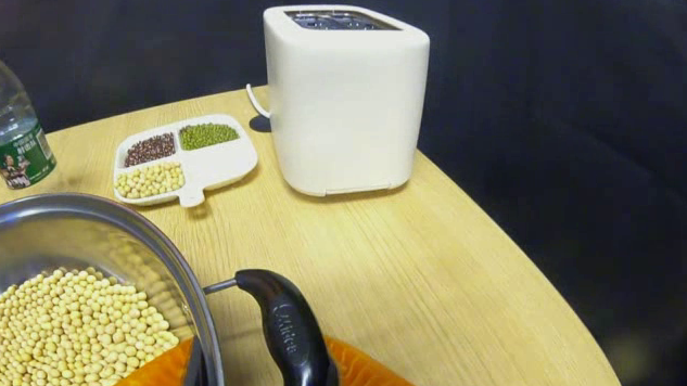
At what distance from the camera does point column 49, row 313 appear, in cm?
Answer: about 15.9 centimetres
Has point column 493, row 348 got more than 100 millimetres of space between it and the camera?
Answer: yes
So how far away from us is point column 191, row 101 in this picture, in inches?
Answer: about 19.3 inches
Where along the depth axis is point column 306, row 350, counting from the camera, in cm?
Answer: about 11.5 centimetres
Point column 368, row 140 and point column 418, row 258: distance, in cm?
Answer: about 11.2 centimetres
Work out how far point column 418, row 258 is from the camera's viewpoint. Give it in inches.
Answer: about 10.5 inches
